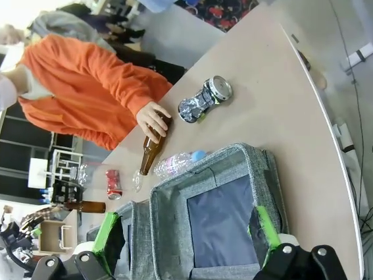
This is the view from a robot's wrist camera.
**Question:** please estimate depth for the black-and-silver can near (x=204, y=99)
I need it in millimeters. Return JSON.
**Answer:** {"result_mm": 507}

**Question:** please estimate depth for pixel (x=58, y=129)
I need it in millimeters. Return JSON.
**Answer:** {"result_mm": 915}

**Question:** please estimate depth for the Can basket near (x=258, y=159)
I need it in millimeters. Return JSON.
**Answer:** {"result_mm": 357}

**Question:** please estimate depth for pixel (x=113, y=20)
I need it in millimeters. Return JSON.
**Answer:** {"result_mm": 3675}

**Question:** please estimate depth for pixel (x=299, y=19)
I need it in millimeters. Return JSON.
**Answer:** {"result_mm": 1283}

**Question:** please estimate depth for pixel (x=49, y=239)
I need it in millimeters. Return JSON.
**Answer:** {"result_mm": 2163}

